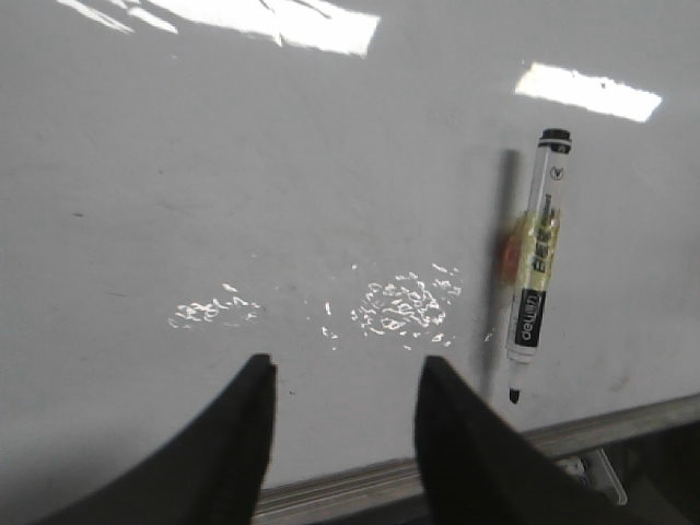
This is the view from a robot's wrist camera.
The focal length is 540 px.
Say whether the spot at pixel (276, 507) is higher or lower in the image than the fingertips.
lower
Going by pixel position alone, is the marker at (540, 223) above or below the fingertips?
above
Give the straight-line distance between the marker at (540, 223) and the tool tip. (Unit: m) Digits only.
0.177
